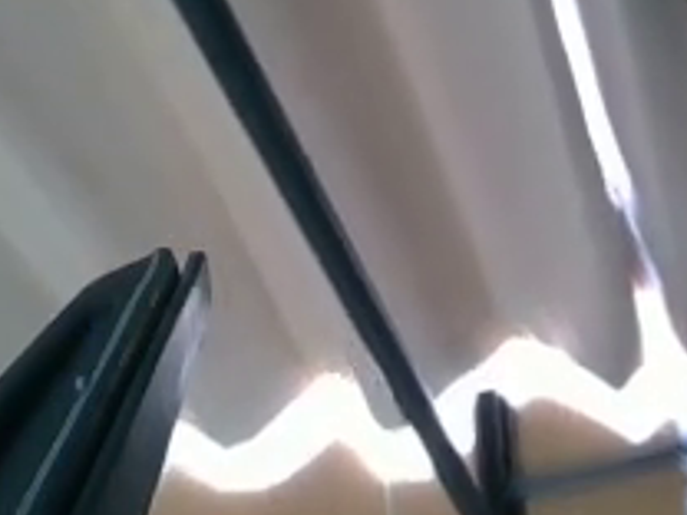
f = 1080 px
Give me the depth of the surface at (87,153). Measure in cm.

81.6 cm

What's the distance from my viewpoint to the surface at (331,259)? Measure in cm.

62.6 cm

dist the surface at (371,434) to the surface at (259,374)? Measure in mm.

126 mm

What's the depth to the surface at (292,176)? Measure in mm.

582 mm

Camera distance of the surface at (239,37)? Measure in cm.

52.8 cm

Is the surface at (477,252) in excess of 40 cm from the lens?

yes

